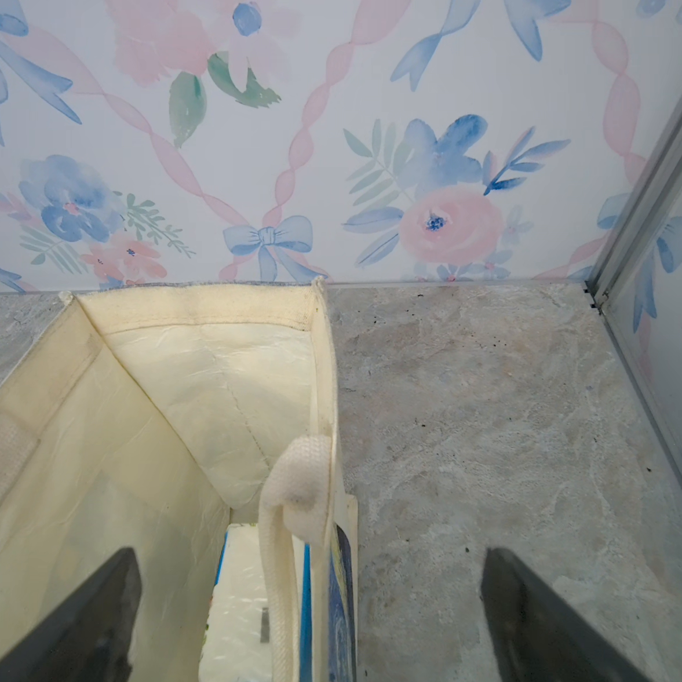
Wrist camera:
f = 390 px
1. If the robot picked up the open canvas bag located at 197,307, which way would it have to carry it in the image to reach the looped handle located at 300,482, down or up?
Down.
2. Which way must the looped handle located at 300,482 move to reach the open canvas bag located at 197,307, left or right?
Left.
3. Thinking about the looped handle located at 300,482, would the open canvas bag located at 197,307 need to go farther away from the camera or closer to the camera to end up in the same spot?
Closer.
